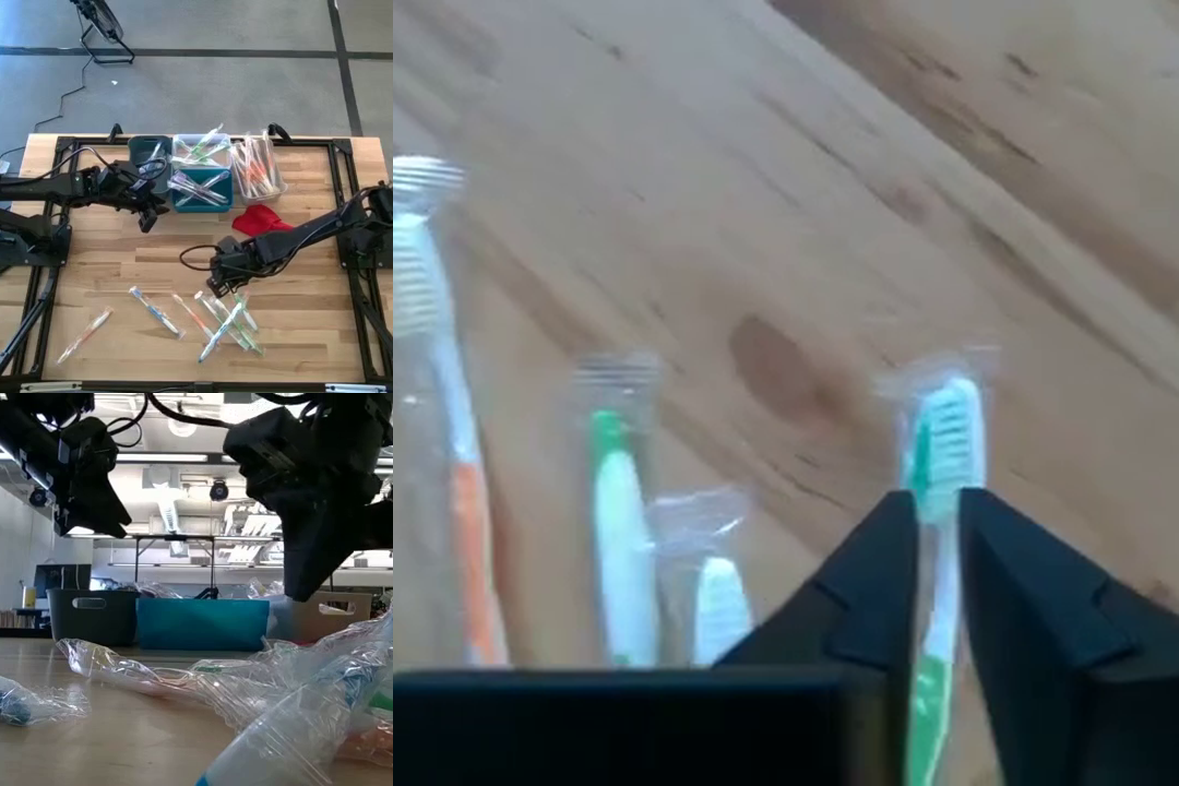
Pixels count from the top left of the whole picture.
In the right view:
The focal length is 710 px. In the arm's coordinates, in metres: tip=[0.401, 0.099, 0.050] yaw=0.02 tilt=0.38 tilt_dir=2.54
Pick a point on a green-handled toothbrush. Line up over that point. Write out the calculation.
Green-handled toothbrush: at (935, 492)
Where the gripper would land: (999, 444)
Error right in the image: about -0.014 m
Error up in the image: about -0.012 m
Image right, in the arm's axes = (cos(yaw), sin(yaw)) = (cos(0.02), sin(0.02)) = (1.000, 0.020)
Image up, in the arm's axes = (-sin(yaw), cos(yaw)) = (-0.020, 1.000)
Move = error right * image right + error up * image up = -0.014 * (1.000, 0.020) + (-0.012) * (-0.020, 1.000) = (-0.014, -0.012) m
Target = tip + move = (0.401, 0.099) + (-0.014, -0.012) = (0.387, 0.087) m
Length of the move = sqrt((-0.014)^2 + (-0.012)^2) = 0.018 m
Lined up to begin with (within 0.02 m)? 0.018 < 0.02, so yes
